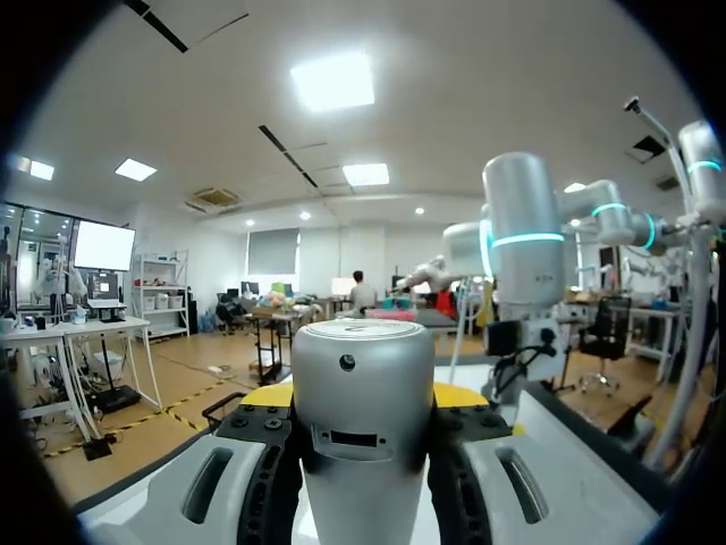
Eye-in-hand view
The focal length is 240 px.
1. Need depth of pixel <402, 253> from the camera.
518 centimetres.
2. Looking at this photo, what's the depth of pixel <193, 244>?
418 centimetres.
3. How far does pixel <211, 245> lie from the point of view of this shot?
468 centimetres.
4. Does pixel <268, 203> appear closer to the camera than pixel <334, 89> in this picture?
No.
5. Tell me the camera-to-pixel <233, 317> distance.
449 centimetres.
